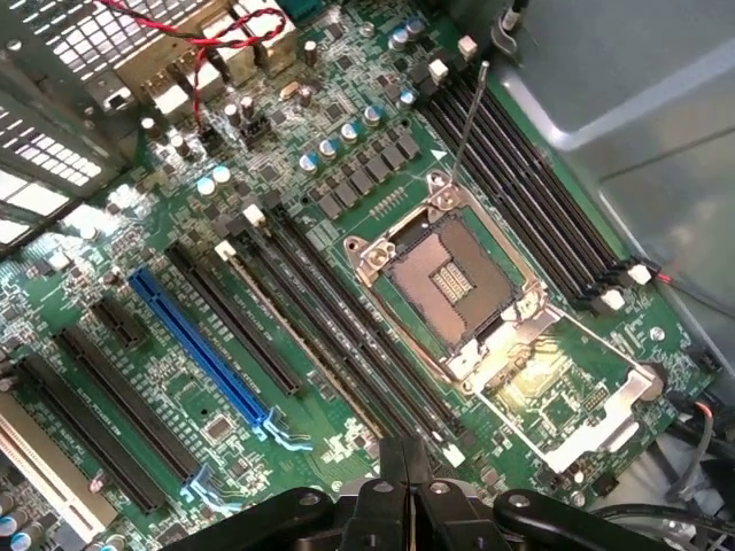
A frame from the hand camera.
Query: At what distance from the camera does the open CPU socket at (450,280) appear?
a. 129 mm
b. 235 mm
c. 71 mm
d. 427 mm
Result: b.
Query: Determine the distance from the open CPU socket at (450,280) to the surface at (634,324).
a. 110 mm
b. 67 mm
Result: a.
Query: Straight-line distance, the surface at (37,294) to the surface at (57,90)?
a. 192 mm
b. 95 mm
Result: b.
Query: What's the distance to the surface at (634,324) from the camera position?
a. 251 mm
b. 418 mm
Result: a.
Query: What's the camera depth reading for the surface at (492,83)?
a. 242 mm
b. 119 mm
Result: a.
